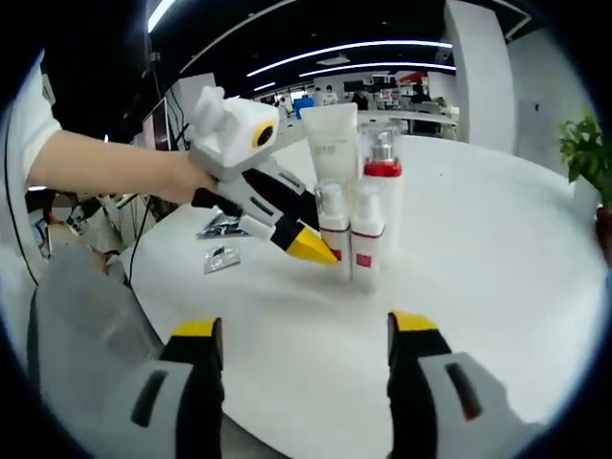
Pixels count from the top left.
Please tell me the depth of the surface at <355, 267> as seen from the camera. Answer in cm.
Roughly 19.2 cm
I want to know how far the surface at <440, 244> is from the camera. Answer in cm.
Roughly 24.0 cm
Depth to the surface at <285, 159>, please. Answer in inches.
Roughly 29.4 in
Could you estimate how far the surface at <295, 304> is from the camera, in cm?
Roughly 21.4 cm
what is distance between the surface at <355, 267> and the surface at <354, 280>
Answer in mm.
Roughly 22 mm
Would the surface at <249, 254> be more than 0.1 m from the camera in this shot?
Yep
